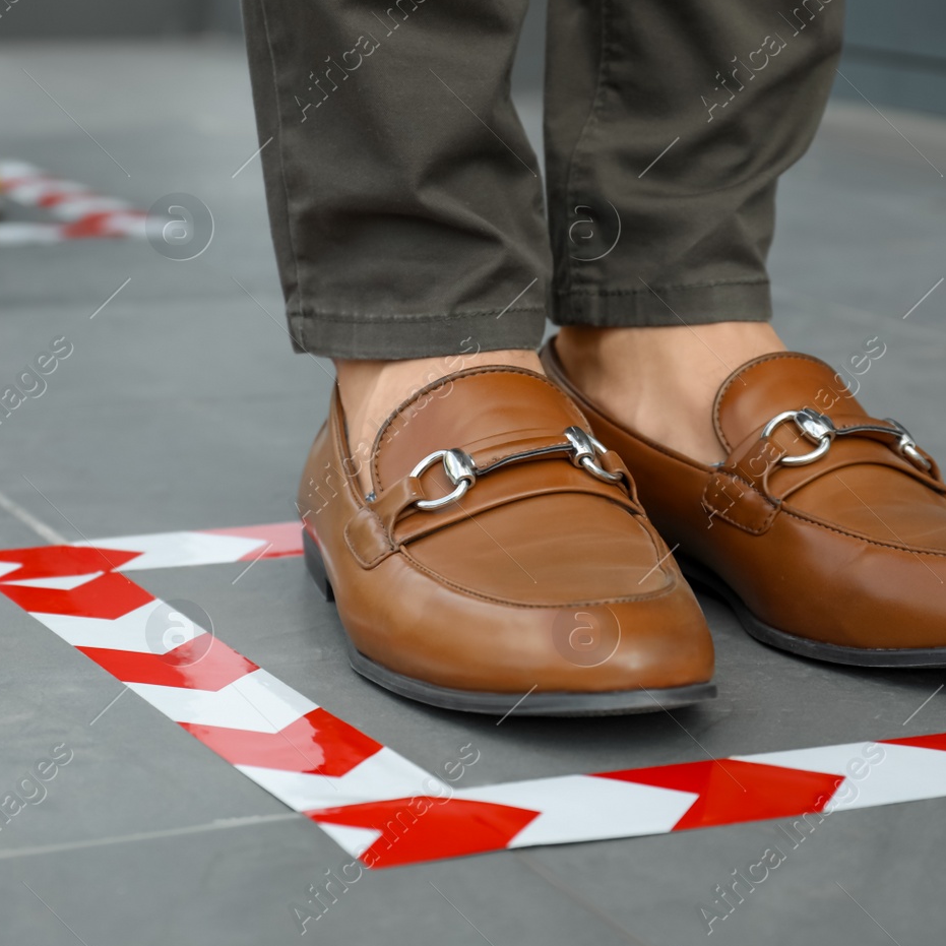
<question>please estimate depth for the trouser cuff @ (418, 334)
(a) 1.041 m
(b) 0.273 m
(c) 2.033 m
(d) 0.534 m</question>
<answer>(a) 1.041 m</answer>
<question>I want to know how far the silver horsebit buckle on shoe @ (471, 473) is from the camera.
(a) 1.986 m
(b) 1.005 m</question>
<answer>(b) 1.005 m</answer>
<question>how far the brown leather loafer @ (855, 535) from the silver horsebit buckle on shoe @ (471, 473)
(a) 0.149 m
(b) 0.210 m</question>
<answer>(a) 0.149 m</answer>
